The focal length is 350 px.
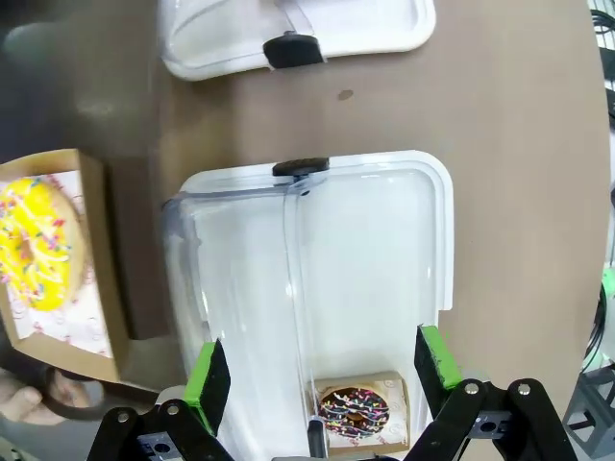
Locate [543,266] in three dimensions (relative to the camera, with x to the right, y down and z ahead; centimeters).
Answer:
(29.9, 3.9, 36.8)

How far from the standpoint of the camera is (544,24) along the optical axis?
0.296m

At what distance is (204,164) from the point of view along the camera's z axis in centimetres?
39.1

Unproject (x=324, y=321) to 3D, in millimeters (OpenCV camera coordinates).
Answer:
(21, 104, 413)

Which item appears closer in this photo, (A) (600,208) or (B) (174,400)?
(B) (174,400)

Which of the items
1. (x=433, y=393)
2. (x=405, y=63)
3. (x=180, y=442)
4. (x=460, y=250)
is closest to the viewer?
(x=180, y=442)

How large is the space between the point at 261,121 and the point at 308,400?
34.8cm

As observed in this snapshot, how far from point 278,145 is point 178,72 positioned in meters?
0.144

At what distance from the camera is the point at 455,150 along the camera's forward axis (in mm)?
352

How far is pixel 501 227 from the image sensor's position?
0.364 metres

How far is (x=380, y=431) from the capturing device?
424mm

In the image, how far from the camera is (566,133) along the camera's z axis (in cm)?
32.6

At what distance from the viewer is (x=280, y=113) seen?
36.6 centimetres

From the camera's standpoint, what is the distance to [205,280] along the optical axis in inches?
16.38

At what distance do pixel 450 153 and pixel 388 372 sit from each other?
0.277 metres

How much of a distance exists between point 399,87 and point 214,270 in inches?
11.89

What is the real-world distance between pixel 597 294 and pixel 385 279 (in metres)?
0.324

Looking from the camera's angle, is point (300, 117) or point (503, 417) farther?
point (300, 117)

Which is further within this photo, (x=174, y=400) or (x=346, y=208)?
(x=346, y=208)

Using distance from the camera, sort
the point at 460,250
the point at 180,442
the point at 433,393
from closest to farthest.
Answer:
the point at 180,442, the point at 433,393, the point at 460,250

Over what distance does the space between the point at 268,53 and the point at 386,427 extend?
47.9cm

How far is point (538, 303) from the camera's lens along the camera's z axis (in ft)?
1.245

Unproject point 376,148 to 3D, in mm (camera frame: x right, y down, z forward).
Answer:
(75, -94, 363)
